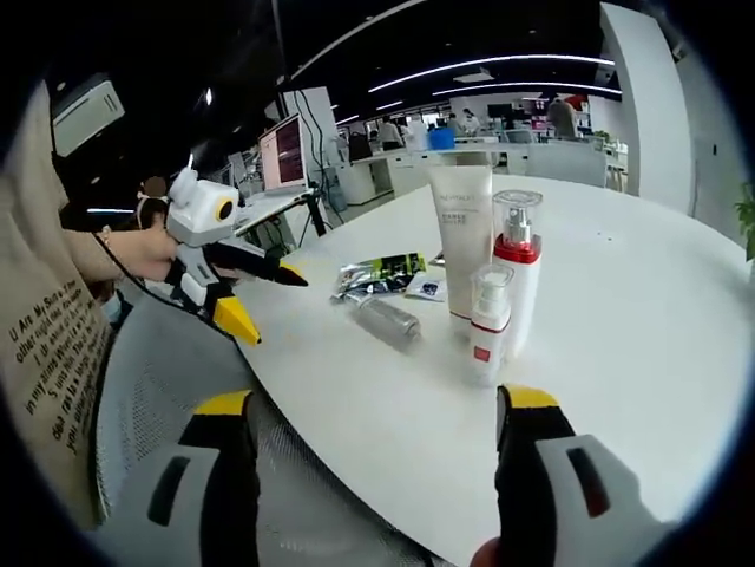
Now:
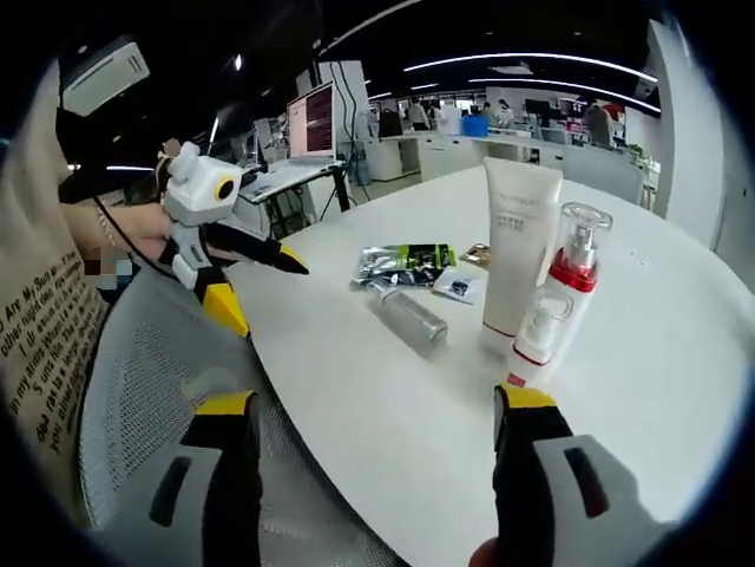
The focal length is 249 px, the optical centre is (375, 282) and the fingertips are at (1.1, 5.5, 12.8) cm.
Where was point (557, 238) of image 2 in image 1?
[495, 223]
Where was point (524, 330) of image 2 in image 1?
[477, 305]
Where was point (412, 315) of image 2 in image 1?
[387, 316]
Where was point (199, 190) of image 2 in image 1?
[201, 212]
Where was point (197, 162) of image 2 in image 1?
[196, 186]
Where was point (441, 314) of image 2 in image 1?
[413, 312]
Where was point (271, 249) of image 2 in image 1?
[272, 264]
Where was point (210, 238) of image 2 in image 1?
[213, 258]
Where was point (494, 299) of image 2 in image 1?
[453, 288]
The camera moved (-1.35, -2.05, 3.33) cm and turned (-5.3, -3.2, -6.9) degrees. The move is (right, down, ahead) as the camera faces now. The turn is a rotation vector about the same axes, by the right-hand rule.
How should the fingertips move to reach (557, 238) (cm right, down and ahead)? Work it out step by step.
Same point in image 1: (495, 223)
Lens distortion: too large to triangulate
Depth ≈ 14.0 cm
Right of the camera ≈ 12.9 cm
Down from the camera ≈ -3.1 cm
Offset = (right, down, depth) − fingertips = (12.9, -3.1, 14.0) − (1.1, 5.5, 12.8) = (11.8, -8.6, 1.2) cm
Between the fingers? no
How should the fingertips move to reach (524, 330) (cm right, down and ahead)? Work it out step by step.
Same point in image 1: (477, 305)
Lens distortion: too large to triangulate
Depth ≈ 13.8 cm
Right of the camera ≈ 9.6 cm
Down from the camera ≈ 3.1 cm
Offset = (right, down, depth) − fingertips = (9.6, 3.1, 13.8) − (1.1, 5.5, 12.8) = (8.5, -2.4, 1.0) cm
Between the fingers? no
